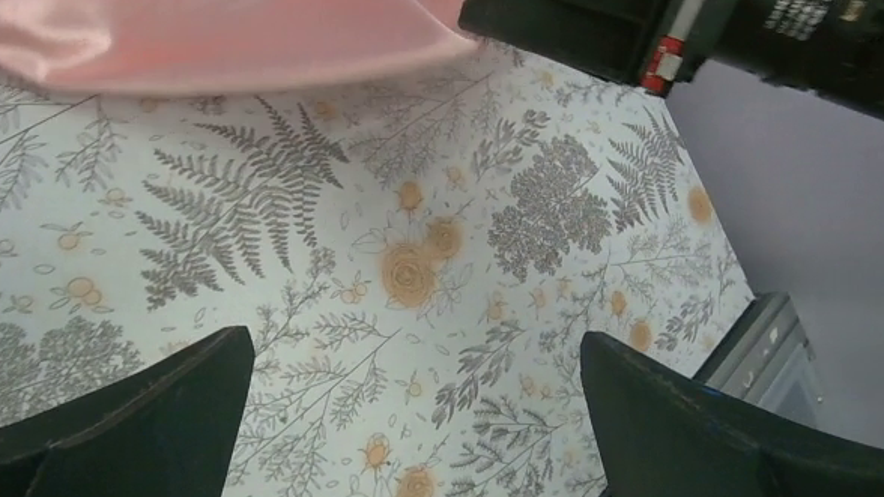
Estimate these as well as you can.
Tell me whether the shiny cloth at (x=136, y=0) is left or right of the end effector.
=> left
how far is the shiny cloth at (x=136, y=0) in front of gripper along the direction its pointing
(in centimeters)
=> 23.8 cm
